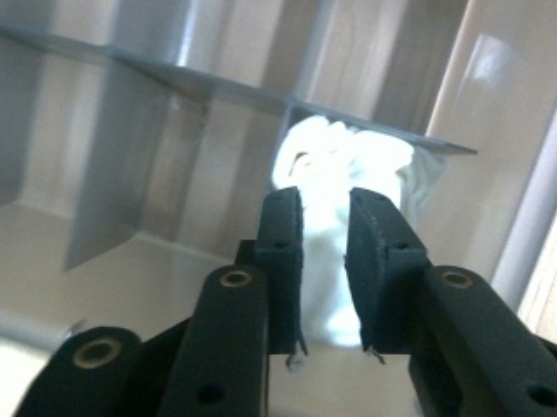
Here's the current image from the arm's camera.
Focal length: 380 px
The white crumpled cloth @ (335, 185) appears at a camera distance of 114 mm.
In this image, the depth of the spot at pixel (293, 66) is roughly 162 mm.
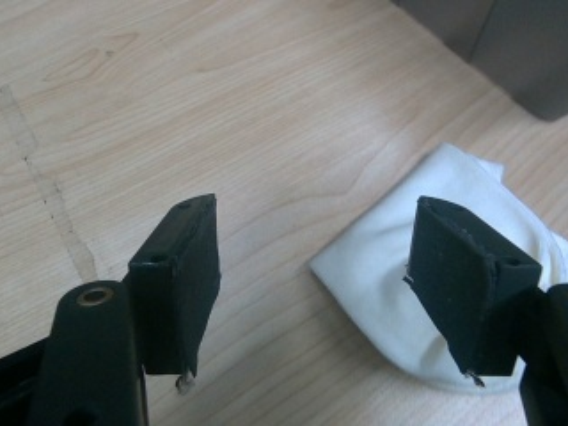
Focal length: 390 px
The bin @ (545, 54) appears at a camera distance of 176 mm.
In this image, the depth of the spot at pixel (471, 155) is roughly 174 mm.
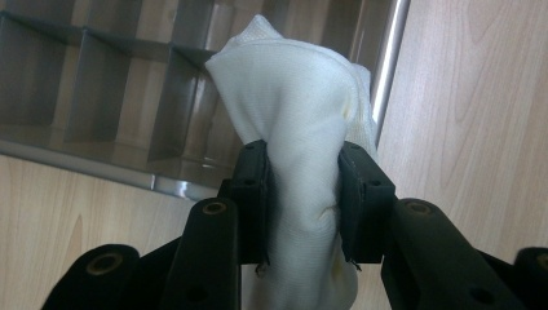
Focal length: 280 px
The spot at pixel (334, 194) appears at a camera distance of 89 mm.
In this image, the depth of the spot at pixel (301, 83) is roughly 91 mm.
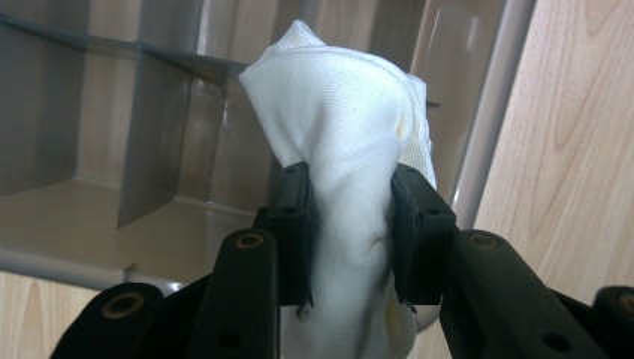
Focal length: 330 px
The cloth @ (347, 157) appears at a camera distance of 90 mm.
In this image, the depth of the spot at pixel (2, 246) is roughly 105 mm.
